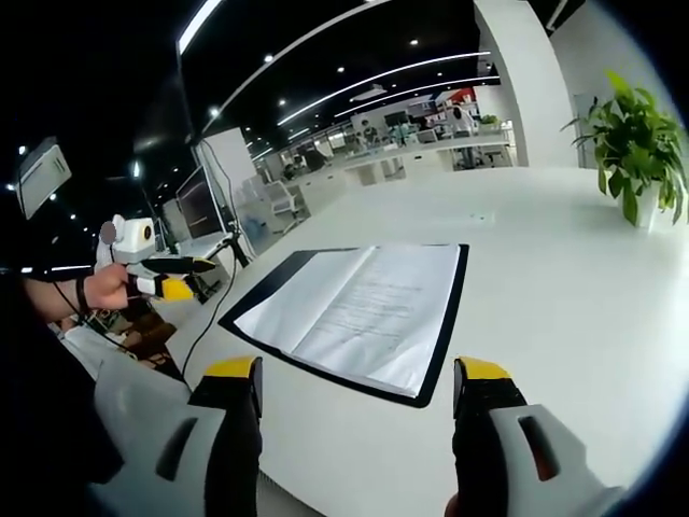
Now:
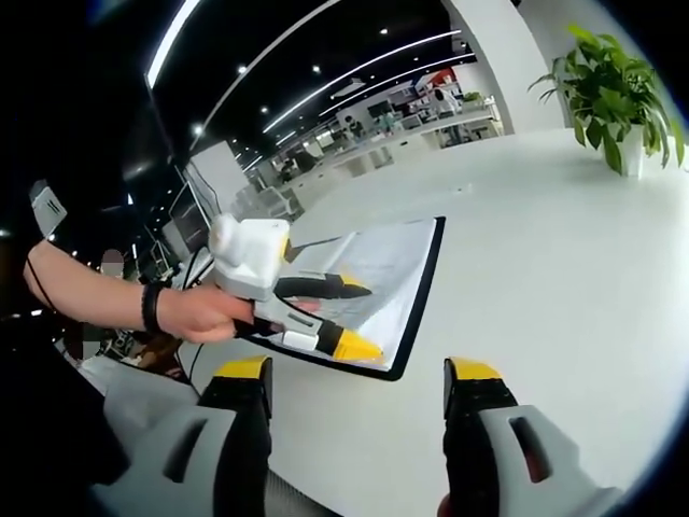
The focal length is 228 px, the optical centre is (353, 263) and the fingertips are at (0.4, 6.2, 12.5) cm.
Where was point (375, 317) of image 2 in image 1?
[399, 340]
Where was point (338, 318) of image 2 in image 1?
[360, 336]
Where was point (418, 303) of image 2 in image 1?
[444, 332]
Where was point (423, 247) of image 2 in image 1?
[448, 273]
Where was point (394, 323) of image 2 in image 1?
[419, 350]
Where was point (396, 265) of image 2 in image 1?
[421, 288]
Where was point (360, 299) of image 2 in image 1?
[383, 319]
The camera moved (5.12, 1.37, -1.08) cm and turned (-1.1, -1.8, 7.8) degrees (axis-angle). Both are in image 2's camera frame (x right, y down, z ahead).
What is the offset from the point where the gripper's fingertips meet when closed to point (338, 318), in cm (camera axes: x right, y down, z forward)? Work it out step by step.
Match in image 1: (360, 336)
Lens distortion: small
With the camera's turn undone = (360, 336) rotated by (1.1, 1.8, -7.8) degrees = (377, 329)
Disparity in x = 377 - 338 = 39 px
Pixels from centre = 377 - 353 = 24 px
Depth = (focal length * move right - pixels from centre * move ahead) / disparity = (228 * 5.12 - 24 * (-1.08)) / 39 = (1167.36 - (-25.92)) / 39 = 1193.28 / 39 = 30.6 cm
Right of the camera: about -2.0 cm
Down from the camera: about 7.6 cm
From the fingertips = (right, down, depth) - fingertips = (-2.0, 7.6, 30.6) - (0.4, 6.2, 12.5) = (-2.4, 1.4, 18.1) cm
Between the fingers? no
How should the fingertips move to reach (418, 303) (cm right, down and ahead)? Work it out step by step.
Match in image 1: (444, 332)
Lens distortion: too large to triangulate
Estimated depth: about 26.9 cm
Right of the camera: about 8.0 cm
Down from the camera: about 4.9 cm
From the fingertips = (right, down, depth) - fingertips = (8.0, 4.9, 26.9) - (0.4, 6.2, 12.5) = (7.6, -1.3, 14.4) cm
Between the fingers? no
